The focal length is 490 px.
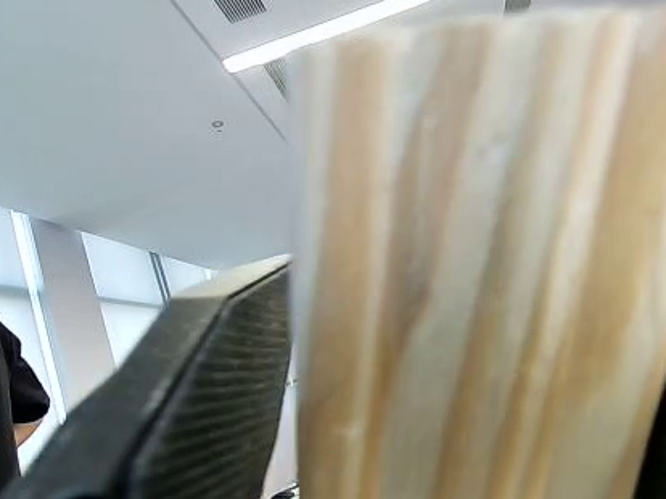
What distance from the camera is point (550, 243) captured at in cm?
5.6

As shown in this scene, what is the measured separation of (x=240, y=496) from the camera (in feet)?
0.241

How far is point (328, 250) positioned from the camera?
0.066m

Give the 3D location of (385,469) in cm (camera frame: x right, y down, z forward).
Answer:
(0.7, 3.0, 6.7)

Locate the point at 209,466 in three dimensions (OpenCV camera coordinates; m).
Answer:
(-0.015, 0.028, 0.067)

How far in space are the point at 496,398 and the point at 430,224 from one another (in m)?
0.024

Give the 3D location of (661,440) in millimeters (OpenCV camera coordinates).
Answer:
(39, 23, 53)

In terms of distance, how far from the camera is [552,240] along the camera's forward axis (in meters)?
0.056

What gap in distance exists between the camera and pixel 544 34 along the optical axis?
5.5 cm

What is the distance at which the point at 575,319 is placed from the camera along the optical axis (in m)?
0.056

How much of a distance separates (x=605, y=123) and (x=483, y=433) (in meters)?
0.042

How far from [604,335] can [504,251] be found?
1.6cm

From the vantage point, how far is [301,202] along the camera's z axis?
68 millimetres

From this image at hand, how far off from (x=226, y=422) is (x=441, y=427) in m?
0.029

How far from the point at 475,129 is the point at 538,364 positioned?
30 millimetres

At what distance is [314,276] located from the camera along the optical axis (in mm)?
67

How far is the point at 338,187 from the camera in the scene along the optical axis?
0.065 metres

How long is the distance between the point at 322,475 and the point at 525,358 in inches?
1.28
